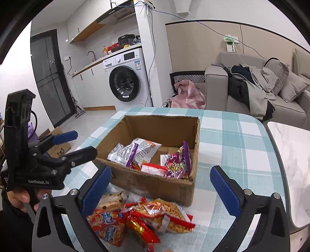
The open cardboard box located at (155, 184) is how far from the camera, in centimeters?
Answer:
approx. 19.4 cm
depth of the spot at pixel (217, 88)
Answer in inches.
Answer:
approx. 42.4 in
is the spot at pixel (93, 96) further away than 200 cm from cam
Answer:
yes
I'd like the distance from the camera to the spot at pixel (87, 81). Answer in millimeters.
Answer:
approx. 2201 mm
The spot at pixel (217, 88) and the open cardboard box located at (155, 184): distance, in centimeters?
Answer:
approx. 120.3 cm
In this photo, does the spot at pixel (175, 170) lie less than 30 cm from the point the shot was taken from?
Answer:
yes
